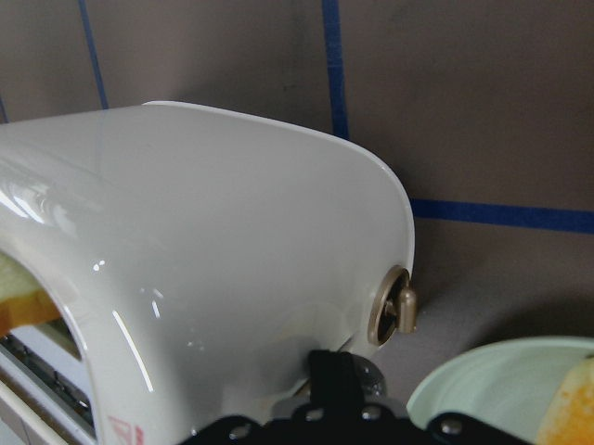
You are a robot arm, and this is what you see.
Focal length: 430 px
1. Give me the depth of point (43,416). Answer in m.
0.179 metres
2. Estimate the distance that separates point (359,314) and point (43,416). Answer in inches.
5.5 inches
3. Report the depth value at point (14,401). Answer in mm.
189 millimetres
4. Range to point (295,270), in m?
0.153 metres
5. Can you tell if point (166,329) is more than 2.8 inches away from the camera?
yes
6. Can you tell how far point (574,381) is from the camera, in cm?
18.3 centimetres
